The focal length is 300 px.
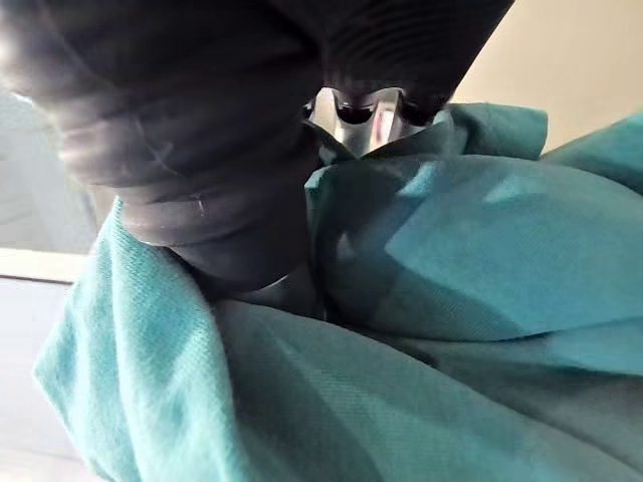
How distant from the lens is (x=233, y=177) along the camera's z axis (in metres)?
0.060

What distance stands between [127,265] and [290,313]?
0.124 feet

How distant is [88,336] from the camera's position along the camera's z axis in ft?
0.242

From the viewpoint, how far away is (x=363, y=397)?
0.064 metres

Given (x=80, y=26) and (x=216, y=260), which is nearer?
(x=80, y=26)

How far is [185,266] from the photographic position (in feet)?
0.225

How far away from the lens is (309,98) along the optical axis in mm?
62

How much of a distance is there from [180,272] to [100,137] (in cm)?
3.0

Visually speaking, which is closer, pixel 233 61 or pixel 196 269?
pixel 233 61

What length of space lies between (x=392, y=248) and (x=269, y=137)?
4.2 centimetres

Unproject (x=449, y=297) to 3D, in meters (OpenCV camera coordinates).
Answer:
(0.035, 0.012, 0.077)

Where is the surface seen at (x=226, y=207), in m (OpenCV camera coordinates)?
(-0.018, -0.009, 0.062)

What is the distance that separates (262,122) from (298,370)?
51 millimetres

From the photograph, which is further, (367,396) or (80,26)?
(367,396)

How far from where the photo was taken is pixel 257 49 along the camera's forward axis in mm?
47

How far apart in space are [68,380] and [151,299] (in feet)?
0.132

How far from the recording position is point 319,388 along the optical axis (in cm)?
6.5

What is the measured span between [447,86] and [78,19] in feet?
0.256

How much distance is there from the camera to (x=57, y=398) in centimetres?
8.0

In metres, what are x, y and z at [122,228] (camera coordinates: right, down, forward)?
(-0.043, -0.005, 0.068)

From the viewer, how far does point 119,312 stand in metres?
0.066
